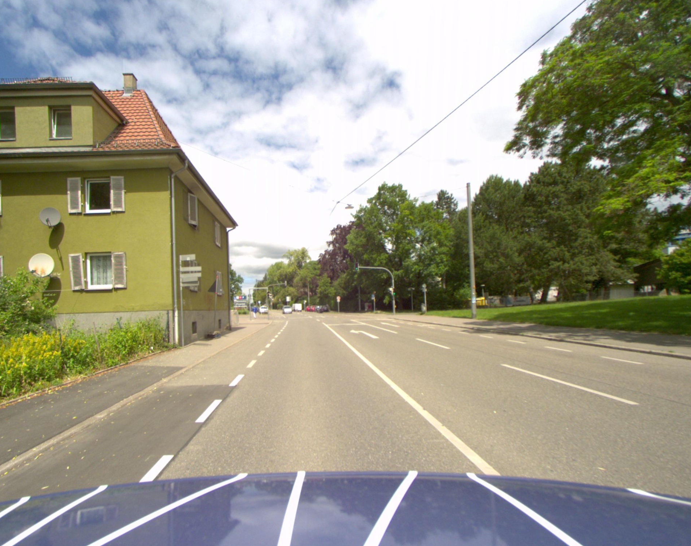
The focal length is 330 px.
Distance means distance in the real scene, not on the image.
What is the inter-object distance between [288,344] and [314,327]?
9519 millimetres

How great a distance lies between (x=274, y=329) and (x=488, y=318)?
14727 mm

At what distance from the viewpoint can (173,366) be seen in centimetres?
846

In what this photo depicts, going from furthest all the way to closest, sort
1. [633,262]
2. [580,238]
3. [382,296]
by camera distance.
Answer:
1. [633,262]
2. [382,296]
3. [580,238]

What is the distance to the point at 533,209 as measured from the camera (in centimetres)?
3914

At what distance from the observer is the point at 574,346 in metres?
12.3

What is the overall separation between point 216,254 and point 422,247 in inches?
1280

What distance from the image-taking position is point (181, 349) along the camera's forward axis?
38.0 feet

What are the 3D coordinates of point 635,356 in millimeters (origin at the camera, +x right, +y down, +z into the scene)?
(7949, 2397, 10191)

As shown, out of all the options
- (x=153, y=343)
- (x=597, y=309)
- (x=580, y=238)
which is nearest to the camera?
(x=153, y=343)

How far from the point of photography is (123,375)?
23.7 ft

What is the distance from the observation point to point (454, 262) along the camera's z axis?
4351cm

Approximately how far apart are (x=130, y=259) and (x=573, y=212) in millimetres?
39643

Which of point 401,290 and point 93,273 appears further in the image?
point 401,290

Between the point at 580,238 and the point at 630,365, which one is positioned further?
the point at 580,238

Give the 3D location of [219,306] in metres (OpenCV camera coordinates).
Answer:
(-7.03, 1.84, 17.37)

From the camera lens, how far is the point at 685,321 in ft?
50.7

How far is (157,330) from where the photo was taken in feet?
33.3

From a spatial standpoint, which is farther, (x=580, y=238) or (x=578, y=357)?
(x=580, y=238)

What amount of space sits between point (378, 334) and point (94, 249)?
12.8 meters

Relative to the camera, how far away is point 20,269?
10405 millimetres

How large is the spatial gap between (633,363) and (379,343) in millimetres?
7045

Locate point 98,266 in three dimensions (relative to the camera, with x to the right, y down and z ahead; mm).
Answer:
(-9035, -267, 11036)
